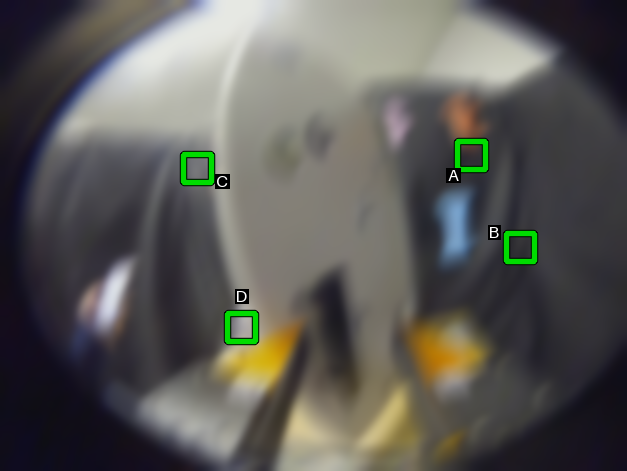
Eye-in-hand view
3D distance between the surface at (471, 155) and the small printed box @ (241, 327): 1.270 meters.
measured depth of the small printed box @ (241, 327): 0.737 meters.
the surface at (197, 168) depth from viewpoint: 1.032 meters.
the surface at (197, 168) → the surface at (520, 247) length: 1.747 meters.
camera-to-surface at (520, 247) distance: 0.655 meters.
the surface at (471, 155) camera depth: 0.693 meters.
